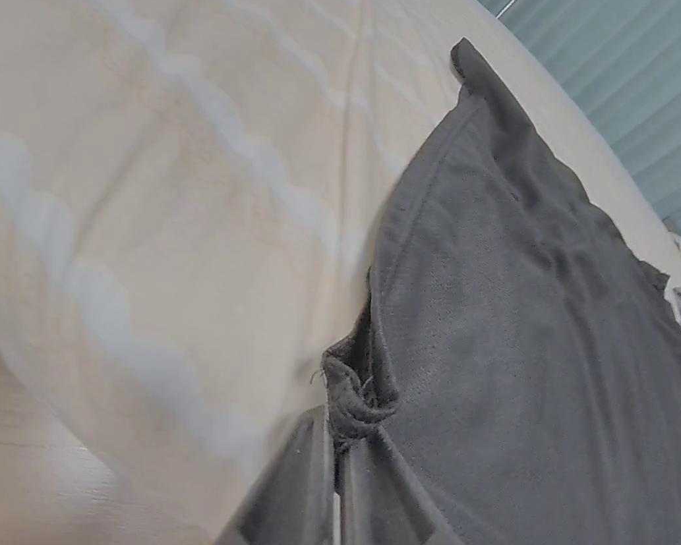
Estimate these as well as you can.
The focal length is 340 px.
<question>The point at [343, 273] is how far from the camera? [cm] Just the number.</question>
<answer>12.8</answer>
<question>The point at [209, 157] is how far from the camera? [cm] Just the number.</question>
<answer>11.1</answer>
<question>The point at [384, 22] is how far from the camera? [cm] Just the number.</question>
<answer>27.1</answer>
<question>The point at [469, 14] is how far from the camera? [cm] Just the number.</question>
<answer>59.2</answer>
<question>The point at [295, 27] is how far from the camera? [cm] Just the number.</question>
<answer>17.9</answer>
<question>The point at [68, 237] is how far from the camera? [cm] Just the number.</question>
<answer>8.1</answer>
